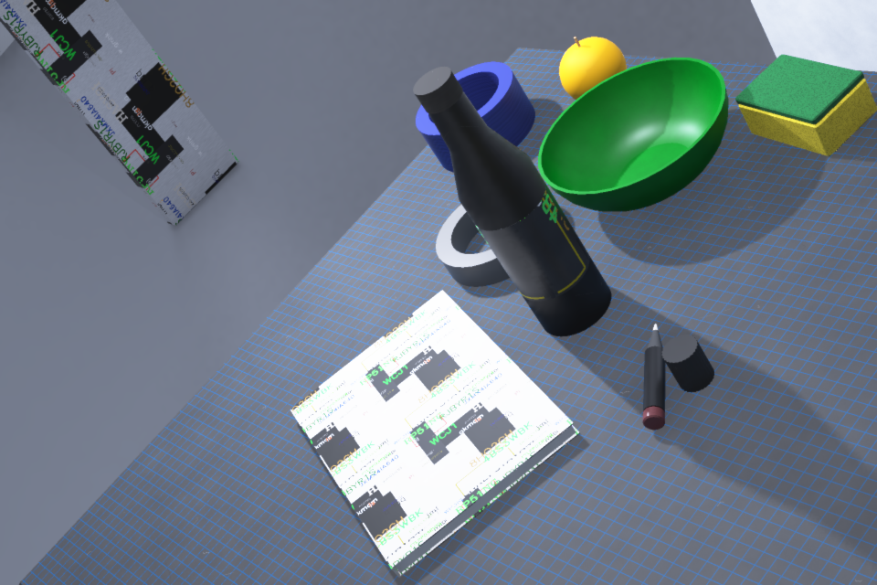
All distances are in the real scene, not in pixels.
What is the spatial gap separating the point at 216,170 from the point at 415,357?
233.1 cm

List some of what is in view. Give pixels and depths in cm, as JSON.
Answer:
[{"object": "cap", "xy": [688, 363], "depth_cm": 93.3}, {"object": "book", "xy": [429, 430], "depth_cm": 104.6}]

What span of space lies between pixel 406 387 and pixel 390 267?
0.189 meters

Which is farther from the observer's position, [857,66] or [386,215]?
[857,66]

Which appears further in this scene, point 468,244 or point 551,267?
point 468,244

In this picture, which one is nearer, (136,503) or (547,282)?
(547,282)

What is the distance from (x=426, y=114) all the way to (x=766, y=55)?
4.671 feet

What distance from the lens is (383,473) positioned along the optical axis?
1037 mm

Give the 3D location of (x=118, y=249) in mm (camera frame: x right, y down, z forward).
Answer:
(-785, -104, 3396)

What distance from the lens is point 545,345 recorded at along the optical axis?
41.98 inches

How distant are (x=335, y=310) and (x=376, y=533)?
0.308 meters

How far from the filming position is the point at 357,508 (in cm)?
102.3

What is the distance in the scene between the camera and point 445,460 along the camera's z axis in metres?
1.012

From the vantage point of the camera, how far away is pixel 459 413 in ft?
3.419

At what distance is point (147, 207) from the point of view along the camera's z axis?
348.9 cm

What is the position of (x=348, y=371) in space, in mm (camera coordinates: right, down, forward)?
(-75, 66, 1154)

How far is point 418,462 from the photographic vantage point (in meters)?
1.025

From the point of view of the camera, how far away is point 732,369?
0.947 metres
